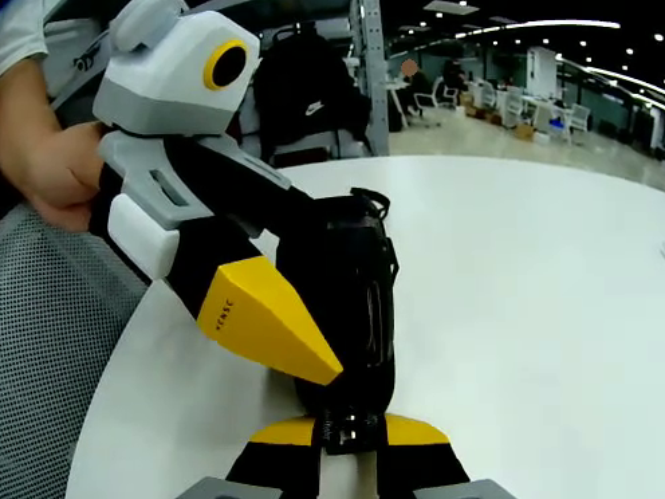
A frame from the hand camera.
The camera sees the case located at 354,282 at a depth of 3.9 in.
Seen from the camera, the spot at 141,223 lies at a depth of 2.8 in.
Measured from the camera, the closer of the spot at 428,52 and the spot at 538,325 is the spot at 538,325.
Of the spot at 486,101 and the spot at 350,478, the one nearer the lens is the spot at 350,478.
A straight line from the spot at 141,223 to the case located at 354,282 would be 2.9 in long.
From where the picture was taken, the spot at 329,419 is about 4.2 in away.
